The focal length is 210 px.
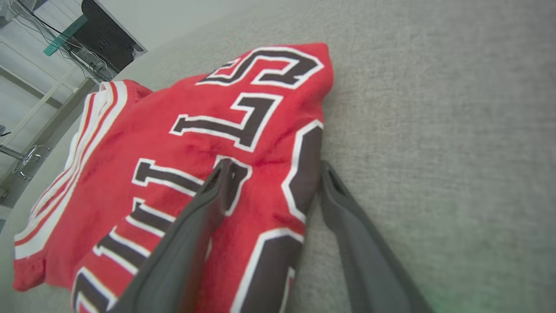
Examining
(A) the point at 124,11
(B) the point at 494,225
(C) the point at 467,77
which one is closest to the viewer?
(B) the point at 494,225

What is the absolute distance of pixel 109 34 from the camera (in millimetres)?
1498

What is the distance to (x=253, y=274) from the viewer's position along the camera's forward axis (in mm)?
72

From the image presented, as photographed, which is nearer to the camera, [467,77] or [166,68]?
[467,77]

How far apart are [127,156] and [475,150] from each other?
6.35 inches

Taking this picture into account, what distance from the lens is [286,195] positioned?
0.082m

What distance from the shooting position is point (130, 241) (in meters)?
0.087

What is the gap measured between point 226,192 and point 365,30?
0.465ft

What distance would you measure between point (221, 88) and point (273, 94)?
0.031 meters

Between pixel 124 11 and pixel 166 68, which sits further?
pixel 124 11

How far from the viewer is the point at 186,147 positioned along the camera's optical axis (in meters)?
0.105

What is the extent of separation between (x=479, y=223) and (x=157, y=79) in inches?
13.62

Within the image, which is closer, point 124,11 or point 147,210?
point 147,210

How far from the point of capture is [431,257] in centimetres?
6.6

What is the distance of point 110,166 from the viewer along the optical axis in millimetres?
121

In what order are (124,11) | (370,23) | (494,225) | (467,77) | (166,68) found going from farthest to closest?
(124,11) > (166,68) > (370,23) > (467,77) > (494,225)

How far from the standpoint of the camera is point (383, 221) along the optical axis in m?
0.078

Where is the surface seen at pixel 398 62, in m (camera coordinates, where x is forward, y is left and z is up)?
(0.116, -0.067, 0.050)

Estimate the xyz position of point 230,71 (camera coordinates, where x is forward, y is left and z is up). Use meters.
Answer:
(0.115, 0.025, 0.045)

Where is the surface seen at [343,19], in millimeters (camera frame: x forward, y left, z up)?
(166, -53, 106)

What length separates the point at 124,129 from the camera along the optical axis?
127 mm

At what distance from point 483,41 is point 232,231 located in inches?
5.78
